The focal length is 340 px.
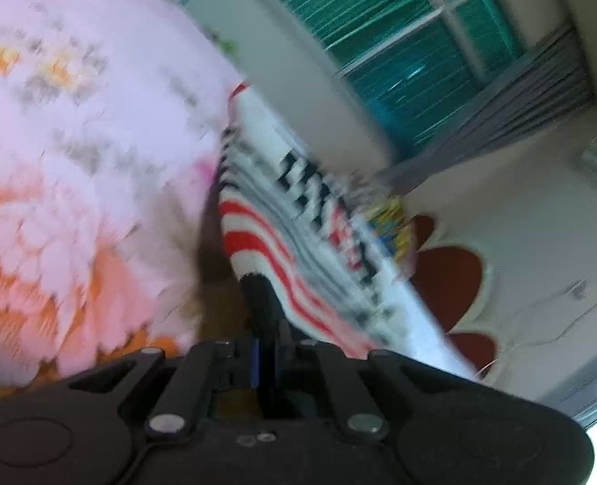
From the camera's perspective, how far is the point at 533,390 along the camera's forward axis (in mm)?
1100

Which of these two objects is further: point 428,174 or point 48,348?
point 428,174

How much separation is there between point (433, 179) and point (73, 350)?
2377 millimetres

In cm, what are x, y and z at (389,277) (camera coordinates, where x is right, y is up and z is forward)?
(19.4, -7.4, 68.9)

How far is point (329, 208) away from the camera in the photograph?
1.734 feet

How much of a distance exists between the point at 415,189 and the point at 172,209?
223.9 centimetres

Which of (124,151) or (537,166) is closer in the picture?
(124,151)

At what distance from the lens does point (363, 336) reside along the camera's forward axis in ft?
1.23

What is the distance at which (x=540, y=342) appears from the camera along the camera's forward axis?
4.008 feet

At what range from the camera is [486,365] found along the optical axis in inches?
51.16

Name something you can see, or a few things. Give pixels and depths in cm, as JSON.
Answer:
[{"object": "pale floral bedsheet", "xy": [51, 130], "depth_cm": 14.0}]

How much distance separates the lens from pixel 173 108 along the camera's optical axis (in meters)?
0.28

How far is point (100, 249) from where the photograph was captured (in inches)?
5.56

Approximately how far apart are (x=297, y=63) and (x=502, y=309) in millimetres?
1761

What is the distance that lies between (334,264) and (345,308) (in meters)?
0.07

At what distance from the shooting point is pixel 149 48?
0.948ft

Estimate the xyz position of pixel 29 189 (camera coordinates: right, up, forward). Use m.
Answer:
(-0.124, 0.025, 0.116)
